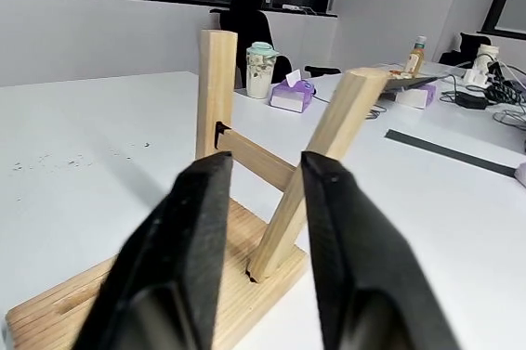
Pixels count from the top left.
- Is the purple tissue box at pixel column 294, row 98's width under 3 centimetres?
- no
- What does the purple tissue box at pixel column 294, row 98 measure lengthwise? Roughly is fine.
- 10 centimetres end to end.
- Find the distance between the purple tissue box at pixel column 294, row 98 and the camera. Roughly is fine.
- Depth: 74 centimetres.
